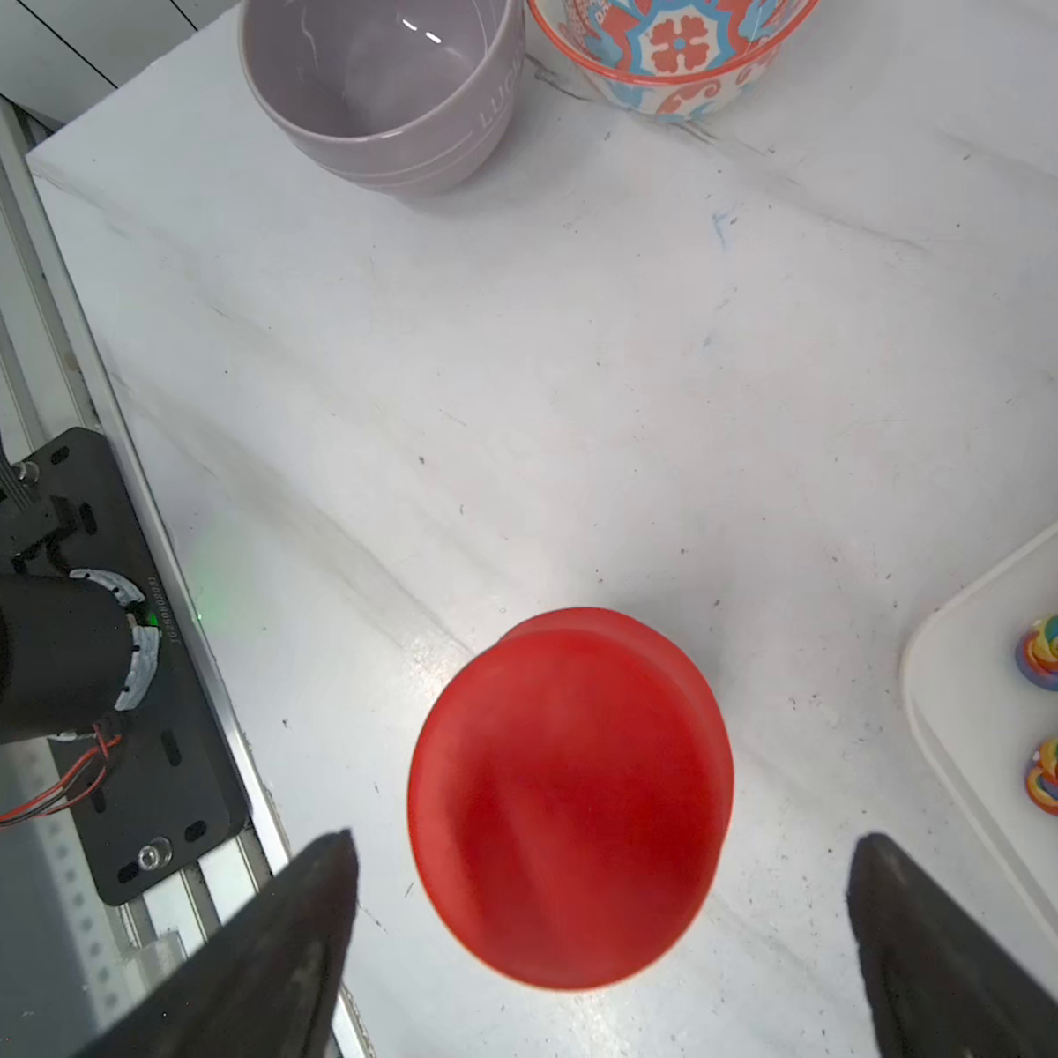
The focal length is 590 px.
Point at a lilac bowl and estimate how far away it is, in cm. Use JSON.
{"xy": [386, 85], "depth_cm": 27.1}
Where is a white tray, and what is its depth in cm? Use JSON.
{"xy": [973, 729], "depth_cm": 22.2}
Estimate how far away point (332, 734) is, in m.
0.26
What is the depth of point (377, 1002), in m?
0.24
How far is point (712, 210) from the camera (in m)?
0.27
